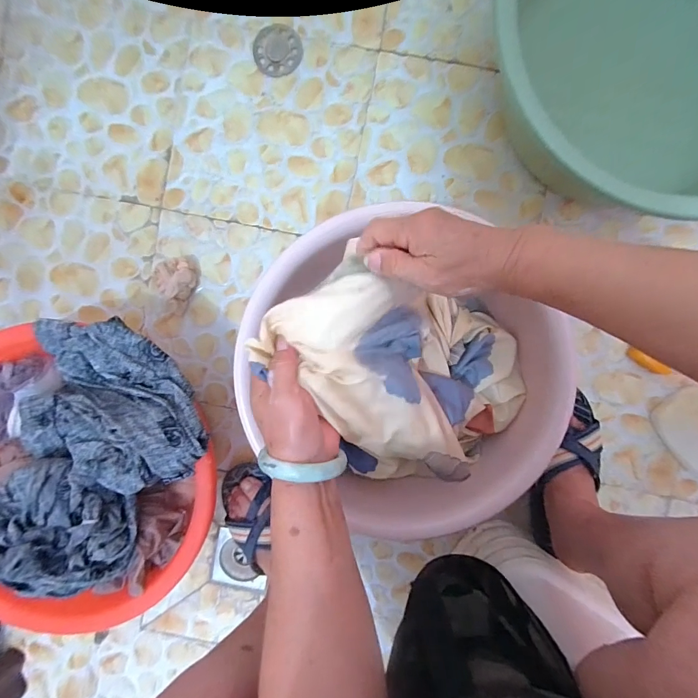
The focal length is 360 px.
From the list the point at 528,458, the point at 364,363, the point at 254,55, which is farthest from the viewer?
the point at 254,55

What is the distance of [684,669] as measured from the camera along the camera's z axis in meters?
0.180

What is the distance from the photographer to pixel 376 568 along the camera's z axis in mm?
586

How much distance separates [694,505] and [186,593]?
83.7 cm

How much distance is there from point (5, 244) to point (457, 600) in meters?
0.823

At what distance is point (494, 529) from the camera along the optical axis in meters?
0.549

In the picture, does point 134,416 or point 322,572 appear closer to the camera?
point 322,572

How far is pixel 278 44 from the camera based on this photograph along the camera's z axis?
543 mm

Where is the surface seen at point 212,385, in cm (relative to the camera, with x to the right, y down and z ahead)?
(-22.3, 6.0, 59.0)

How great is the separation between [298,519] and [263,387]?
0.350 feet

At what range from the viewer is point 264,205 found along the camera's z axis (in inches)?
22.29

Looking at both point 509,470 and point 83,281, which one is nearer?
point 509,470

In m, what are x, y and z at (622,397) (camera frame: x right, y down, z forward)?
(0.435, 0.077, 0.572)

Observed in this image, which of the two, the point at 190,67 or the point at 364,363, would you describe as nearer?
the point at 364,363

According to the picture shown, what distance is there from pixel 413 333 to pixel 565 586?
38.6cm

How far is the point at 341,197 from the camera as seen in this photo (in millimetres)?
563

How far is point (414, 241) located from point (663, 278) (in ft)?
0.524

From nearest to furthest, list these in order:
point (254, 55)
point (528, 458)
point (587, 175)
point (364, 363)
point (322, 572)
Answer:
point (322, 572)
point (364, 363)
point (587, 175)
point (528, 458)
point (254, 55)

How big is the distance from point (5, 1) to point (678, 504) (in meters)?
1.294

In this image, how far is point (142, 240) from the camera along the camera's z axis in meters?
0.574

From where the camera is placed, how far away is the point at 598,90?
0.601m

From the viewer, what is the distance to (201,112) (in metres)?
0.551

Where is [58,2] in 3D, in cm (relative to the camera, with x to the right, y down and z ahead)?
(-44.1, -52.6, 54.7)
